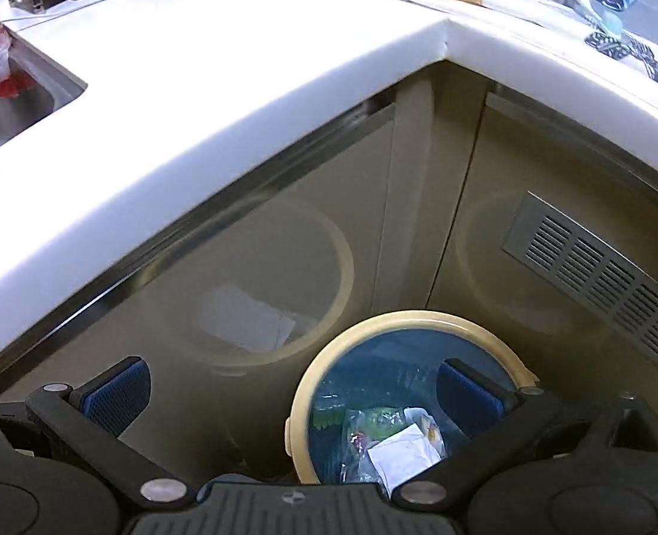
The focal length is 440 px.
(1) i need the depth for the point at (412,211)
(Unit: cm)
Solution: About 50.6 cm
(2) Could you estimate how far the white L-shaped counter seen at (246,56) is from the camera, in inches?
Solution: About 10.5 in
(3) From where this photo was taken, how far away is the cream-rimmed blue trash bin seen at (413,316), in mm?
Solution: About 526 mm
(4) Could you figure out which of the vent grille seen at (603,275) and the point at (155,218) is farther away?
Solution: The vent grille seen at (603,275)
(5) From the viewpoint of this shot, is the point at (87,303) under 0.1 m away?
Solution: No
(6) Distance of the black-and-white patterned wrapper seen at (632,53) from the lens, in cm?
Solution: About 25.2 cm
